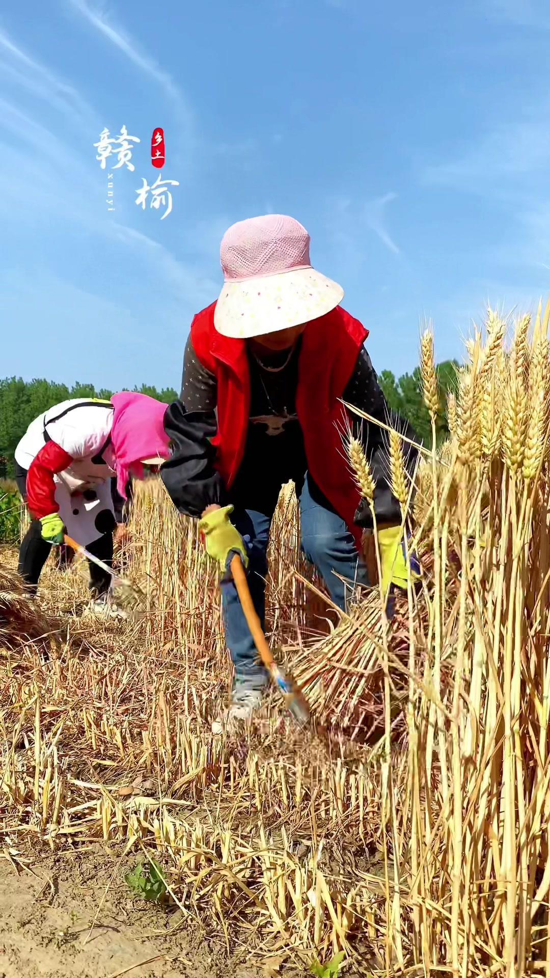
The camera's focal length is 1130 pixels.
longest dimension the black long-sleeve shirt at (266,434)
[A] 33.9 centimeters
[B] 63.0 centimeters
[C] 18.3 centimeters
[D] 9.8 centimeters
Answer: [B] 63.0 centimeters
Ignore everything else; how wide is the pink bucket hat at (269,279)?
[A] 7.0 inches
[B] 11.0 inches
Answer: [B] 11.0 inches
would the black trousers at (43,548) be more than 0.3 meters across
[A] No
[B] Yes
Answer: [B] Yes
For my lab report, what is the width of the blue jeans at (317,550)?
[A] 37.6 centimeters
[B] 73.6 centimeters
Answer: [A] 37.6 centimeters
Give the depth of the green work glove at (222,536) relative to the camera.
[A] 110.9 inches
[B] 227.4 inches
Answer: [A] 110.9 inches
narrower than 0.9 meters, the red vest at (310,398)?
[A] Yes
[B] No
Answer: [A] Yes
